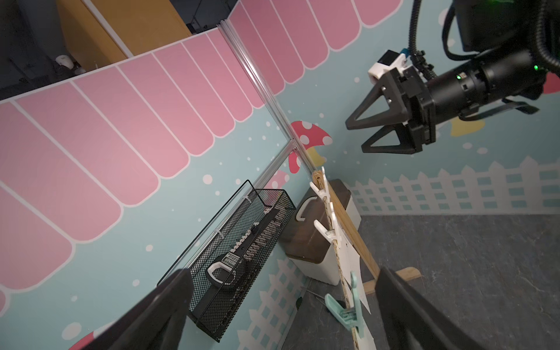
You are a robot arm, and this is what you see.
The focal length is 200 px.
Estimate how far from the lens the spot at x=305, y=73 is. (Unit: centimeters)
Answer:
68.9 cm
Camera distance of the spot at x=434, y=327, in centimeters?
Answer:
6.1 cm
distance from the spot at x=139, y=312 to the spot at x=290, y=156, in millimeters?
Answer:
839 mm
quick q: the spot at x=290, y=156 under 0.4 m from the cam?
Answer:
no
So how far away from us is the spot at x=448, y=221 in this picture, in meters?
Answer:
0.658 m
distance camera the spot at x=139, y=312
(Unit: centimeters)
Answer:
6.7 cm
